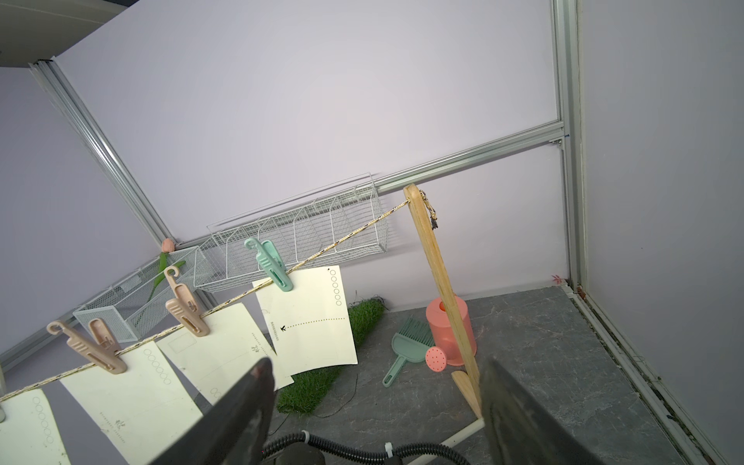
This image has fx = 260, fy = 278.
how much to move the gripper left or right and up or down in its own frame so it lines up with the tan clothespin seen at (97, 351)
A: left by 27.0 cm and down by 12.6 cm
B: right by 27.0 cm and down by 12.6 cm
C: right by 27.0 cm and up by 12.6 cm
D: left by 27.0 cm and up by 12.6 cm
A: left by 27.0 cm and down by 12.6 cm
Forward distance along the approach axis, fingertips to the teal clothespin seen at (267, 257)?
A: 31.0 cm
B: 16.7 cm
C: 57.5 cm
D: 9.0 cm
B: 16.7 cm
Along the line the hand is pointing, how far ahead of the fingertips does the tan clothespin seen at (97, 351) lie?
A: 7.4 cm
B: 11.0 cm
B: 11.0 cm
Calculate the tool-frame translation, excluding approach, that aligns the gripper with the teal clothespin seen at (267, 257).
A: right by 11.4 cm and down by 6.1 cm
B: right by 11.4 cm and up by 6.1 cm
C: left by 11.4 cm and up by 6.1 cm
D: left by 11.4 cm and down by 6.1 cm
D: left by 11.4 cm and down by 6.1 cm
